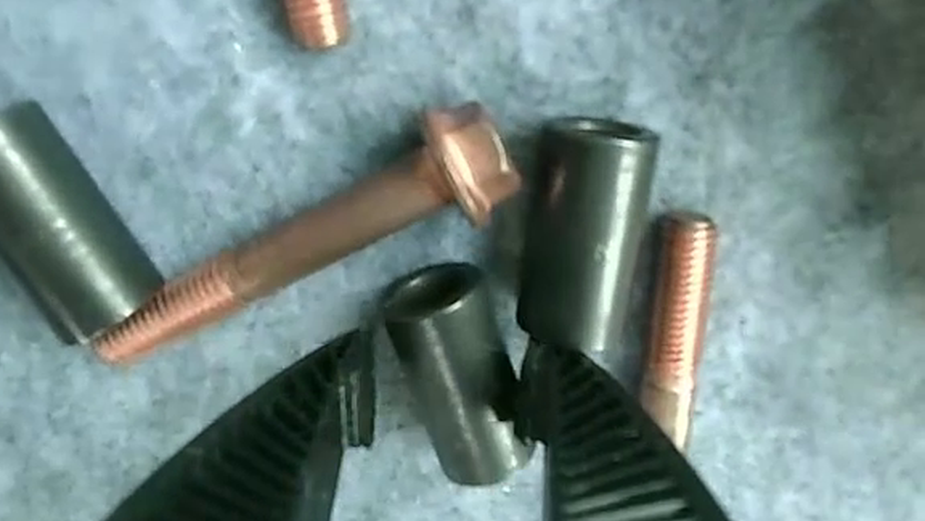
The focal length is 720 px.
Operator: How far is the threaded copper shank at (673, 320) from where the picture was taken?
A. 3.8cm
B. 2.1cm
C. 6.8cm
D. 12.3cm
Robot: D
Operator: Give me the width of the short dark tubular sleeve at (456, 369), please. Report lengths in centimeters.
Robot: 1.7cm
Operator: What is the real-world size of the short dark tubular sleeve at (456, 369) at its longest?
A. 3.8cm
B. 1.9cm
Robot: A
